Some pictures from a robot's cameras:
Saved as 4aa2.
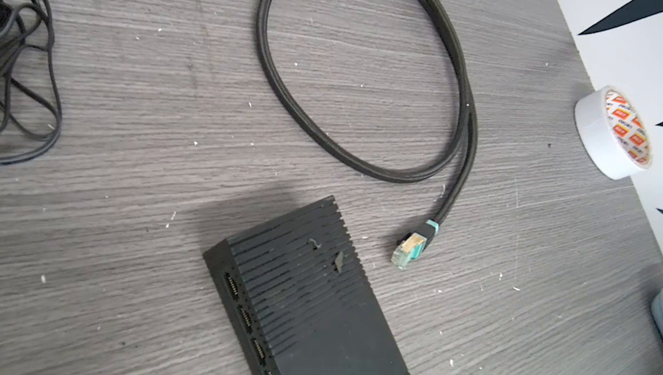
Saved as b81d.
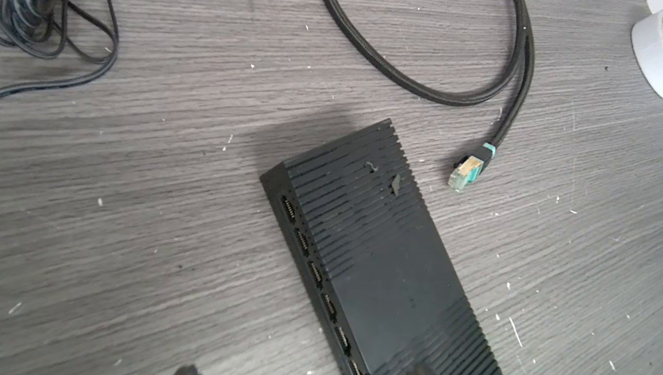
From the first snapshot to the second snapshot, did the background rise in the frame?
yes
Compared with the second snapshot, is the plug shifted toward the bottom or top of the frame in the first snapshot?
bottom
